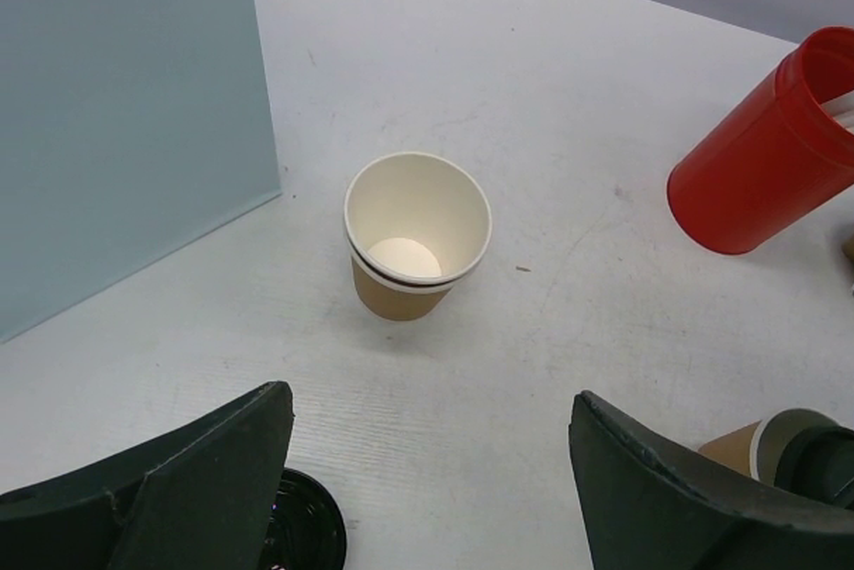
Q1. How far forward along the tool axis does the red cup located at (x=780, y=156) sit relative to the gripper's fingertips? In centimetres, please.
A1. I'd say 27.1 centimetres.

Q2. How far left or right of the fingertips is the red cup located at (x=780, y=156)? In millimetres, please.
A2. 240 millimetres to the right, approximately.

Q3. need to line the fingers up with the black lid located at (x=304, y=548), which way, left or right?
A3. I'd say left.

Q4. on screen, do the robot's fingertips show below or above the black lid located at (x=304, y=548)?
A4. The robot's fingertips appear above the black lid located at (x=304, y=548) in the picture.

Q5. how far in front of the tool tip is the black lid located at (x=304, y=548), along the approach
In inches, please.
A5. Close to 0.9 inches.

